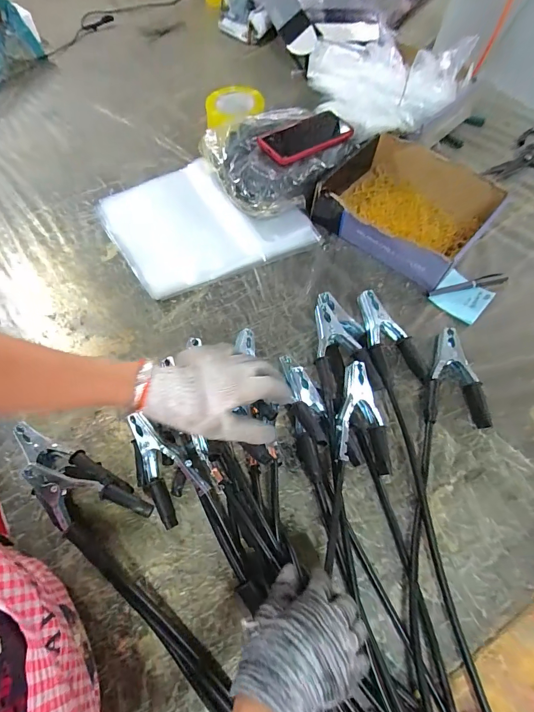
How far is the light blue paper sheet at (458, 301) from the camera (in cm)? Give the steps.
Opposite edges: (439, 283), (484, 311)
Actual span ≈ 8.3 cm
Span in the image = sqrt((484 - 439)^2 + (311 - 283)^2) = 53 px
Focal length ≈ 360 px
Distance from the camera = focal length * actual span / span in the image = 360 * 8.3 / 53 = 56.4 cm
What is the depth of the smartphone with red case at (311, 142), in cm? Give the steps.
Opposite edges: (266, 155), (343, 123)
Actual span ≈ 14.8 cm
Span in the image = sqrt((343 - 266)^2 + (155 - 123)^2) = 83 px
Distance from the camera = focal length * actual span / span in the image = 360 * 14.8 / 83 = 64.2 cm
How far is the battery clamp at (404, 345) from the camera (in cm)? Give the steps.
Opposite edges: (364, 291), (424, 412)
Actual span ≈ 19.5 cm
Span in the image = sqrt((424 - 364)^2 + (412 - 291)^2) = 135 px
Distance from the camera = focal length * actual span / span in the image = 360 * 19.5 / 135 = 52.0 cm
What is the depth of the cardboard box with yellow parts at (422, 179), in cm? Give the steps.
Opposite edges: (341, 166), (471, 245)
Actual span ≈ 26.2 cm
Span in the image = sqrt((471 - 341)^2 + (245 - 166)^2) = 152 px
Distance from the camera = focal length * actual span / span in the image = 360 * 26.2 / 152 = 62.1 cm
